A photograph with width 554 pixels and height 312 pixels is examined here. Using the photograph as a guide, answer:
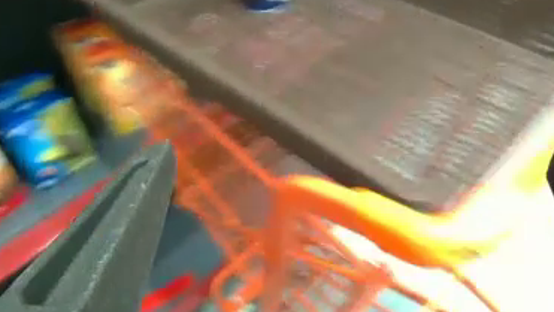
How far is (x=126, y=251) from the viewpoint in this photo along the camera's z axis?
95mm

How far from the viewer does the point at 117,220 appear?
0.316ft

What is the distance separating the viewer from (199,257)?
1.174 m

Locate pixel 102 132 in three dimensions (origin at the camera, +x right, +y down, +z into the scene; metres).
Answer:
(-0.270, -0.037, 0.789)

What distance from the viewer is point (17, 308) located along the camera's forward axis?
7.7 cm

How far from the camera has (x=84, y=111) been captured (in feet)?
2.571

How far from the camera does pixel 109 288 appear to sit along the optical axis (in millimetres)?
87

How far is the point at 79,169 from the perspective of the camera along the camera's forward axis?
0.747m

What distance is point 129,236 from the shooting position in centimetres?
9.6

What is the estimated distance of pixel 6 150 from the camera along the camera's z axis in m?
0.727
